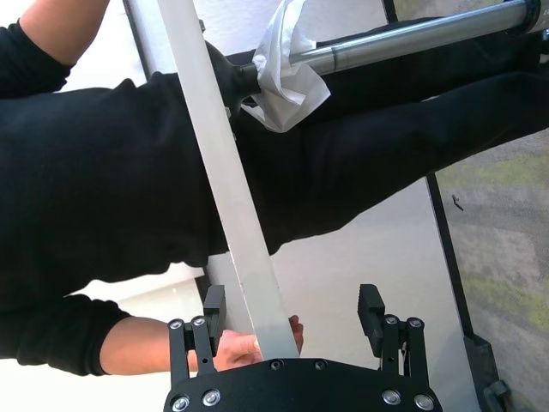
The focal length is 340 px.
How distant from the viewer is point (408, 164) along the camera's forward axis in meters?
0.597

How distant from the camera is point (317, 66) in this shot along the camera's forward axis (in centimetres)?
33.7

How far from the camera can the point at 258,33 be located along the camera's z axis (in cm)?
126.4

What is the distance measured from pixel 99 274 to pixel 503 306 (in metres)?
1.296

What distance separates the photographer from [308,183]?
574 mm

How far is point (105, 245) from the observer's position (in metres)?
0.514

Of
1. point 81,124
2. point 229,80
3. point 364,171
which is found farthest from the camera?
point 364,171

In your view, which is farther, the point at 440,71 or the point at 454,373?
the point at 454,373

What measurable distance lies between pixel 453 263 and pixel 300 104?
53.56 inches

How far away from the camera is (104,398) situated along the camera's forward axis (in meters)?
1.266

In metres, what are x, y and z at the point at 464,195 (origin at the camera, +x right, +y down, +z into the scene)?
(0.706, -0.052, 1.217)

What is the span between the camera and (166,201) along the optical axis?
51.8 centimetres

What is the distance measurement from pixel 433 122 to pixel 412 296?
100.4 centimetres

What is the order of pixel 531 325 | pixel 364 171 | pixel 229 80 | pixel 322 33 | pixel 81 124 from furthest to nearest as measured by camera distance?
pixel 322 33 > pixel 531 325 > pixel 364 171 > pixel 81 124 > pixel 229 80

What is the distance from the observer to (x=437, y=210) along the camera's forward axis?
138.2cm

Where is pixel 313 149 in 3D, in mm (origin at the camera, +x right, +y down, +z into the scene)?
(74, -103, 580)

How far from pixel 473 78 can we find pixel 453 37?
37.3 cm

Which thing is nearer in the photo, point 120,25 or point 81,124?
point 81,124

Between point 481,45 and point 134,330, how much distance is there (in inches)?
31.65

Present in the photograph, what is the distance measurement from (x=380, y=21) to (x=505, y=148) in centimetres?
70.0

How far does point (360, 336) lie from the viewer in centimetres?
137.9

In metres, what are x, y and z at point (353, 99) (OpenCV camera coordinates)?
(0.158, -0.208, 0.637)

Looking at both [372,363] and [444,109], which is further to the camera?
[372,363]
